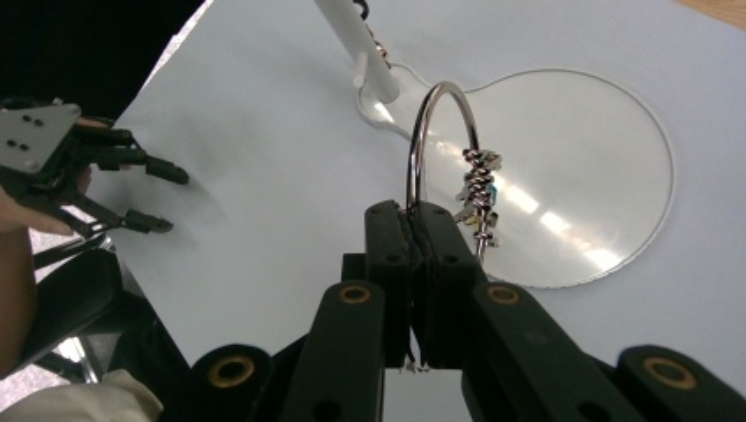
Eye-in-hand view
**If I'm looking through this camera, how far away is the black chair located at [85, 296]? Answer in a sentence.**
The distance between the camera and the black chair located at [85, 296] comes out to 0.498 m.

